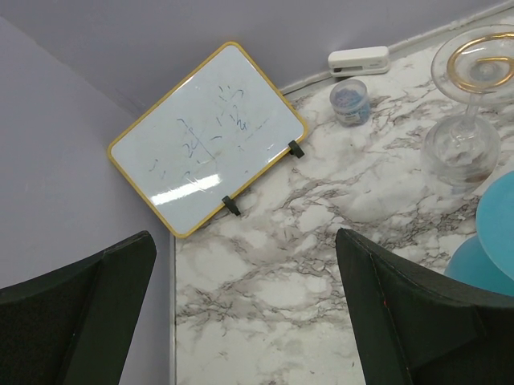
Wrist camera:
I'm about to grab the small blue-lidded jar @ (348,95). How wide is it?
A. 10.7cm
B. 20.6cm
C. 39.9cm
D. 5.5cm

D

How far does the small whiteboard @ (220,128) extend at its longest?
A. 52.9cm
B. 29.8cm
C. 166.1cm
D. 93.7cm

B

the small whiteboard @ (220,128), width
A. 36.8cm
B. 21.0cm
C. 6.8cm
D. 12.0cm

B

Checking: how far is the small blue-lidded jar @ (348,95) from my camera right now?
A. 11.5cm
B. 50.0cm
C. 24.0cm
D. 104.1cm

B

